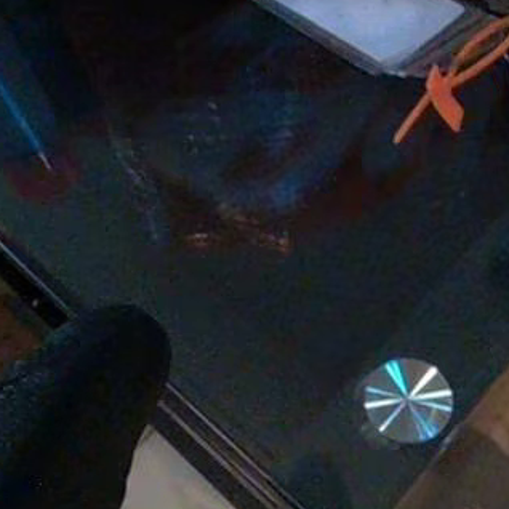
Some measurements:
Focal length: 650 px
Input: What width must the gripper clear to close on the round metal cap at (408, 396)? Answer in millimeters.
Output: Somewhere near 29mm.
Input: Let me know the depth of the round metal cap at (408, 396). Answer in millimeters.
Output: Close to 209mm.
